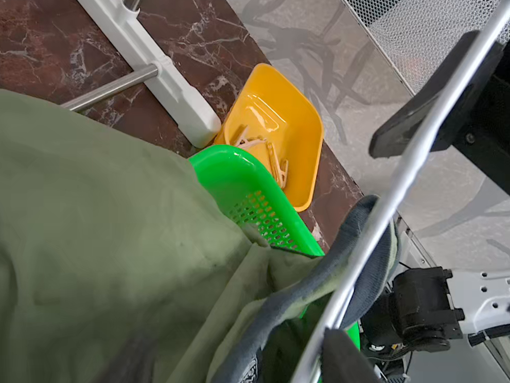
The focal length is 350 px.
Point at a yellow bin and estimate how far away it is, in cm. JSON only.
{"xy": [280, 117], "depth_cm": 65.3}
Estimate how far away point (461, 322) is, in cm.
41.8
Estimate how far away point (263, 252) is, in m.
0.288
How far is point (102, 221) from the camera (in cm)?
24.3
